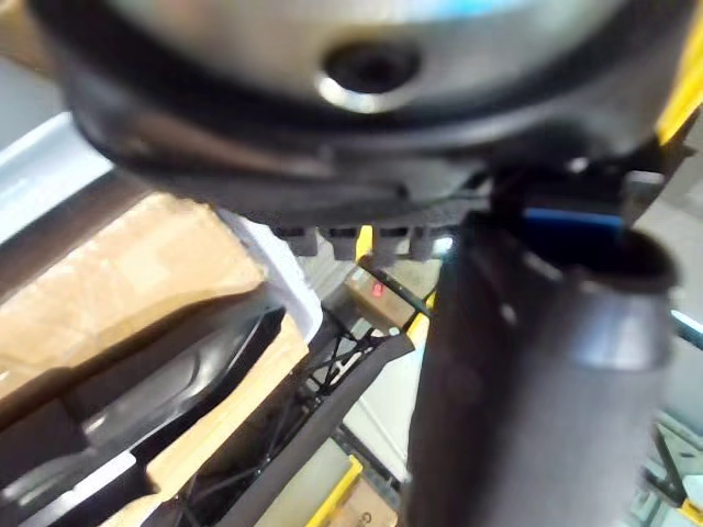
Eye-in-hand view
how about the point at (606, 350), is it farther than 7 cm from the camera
no

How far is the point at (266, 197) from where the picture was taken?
5.6 cm

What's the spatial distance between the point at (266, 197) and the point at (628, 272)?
5.4 cm

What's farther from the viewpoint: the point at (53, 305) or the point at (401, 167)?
the point at (53, 305)

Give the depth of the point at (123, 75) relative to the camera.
4.3 cm

